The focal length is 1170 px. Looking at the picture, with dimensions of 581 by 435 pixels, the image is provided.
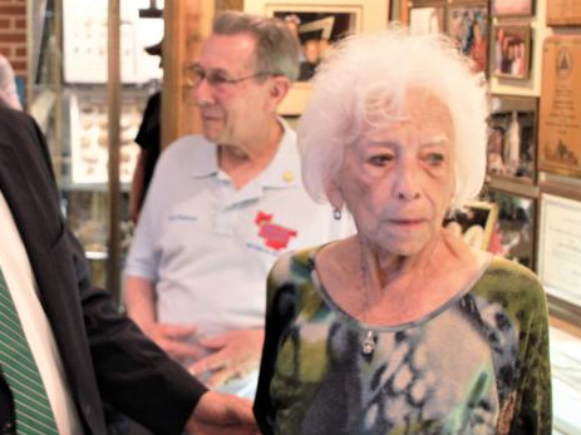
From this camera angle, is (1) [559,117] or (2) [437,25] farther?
(2) [437,25]

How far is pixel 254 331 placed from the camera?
2.89 metres

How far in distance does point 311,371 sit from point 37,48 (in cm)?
474

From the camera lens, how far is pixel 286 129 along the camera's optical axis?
127 inches

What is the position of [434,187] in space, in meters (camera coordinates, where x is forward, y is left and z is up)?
(1.71, -0.21, 0.04)

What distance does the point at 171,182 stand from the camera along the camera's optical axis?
3.13 meters

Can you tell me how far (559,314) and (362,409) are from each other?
6.55 ft

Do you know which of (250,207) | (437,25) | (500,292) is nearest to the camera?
(500,292)

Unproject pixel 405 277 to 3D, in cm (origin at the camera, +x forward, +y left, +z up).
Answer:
(173, -17, -9)

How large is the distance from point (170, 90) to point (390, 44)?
7.67ft

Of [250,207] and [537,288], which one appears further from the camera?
[250,207]

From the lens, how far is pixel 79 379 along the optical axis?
1.89 metres

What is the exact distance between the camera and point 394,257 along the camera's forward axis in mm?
1744

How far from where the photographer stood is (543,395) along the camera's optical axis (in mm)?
1703

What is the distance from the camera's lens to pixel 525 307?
5.53ft

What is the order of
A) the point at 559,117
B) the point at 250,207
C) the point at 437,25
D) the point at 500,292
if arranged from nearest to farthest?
the point at 500,292
the point at 250,207
the point at 559,117
the point at 437,25

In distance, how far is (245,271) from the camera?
2989 millimetres

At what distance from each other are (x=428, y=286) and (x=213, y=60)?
158 cm

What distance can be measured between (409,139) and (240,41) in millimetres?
1518

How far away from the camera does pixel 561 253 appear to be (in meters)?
3.53

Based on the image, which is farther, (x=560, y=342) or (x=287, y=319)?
(x=560, y=342)

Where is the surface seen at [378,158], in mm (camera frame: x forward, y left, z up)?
(1706, -125, 85)

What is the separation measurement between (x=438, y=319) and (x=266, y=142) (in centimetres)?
151
